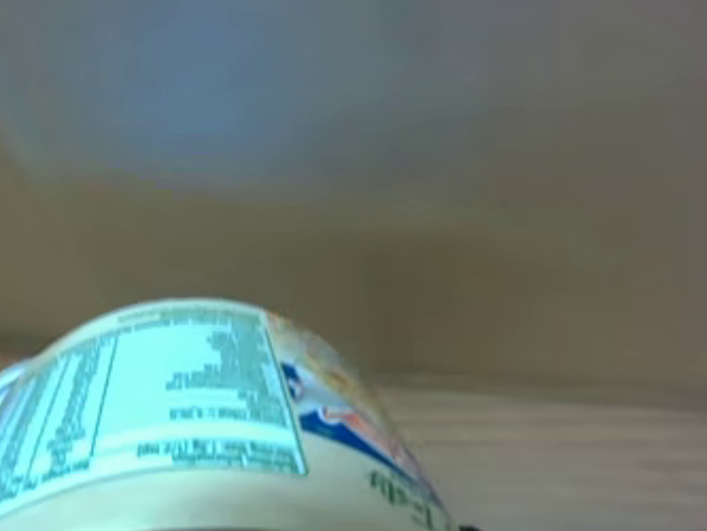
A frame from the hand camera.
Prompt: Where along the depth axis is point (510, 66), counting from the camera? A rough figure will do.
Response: Around 20cm.

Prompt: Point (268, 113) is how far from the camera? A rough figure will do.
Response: Around 22cm.

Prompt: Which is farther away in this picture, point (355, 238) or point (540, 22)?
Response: Point (355, 238).

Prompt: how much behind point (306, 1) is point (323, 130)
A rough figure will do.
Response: Around 3cm.

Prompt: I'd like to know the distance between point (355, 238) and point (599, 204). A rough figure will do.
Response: Around 8cm.

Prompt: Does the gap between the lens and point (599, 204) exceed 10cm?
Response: Yep.

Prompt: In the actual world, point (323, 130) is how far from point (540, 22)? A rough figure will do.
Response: Around 7cm.

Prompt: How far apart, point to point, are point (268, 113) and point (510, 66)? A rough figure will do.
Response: Around 7cm.

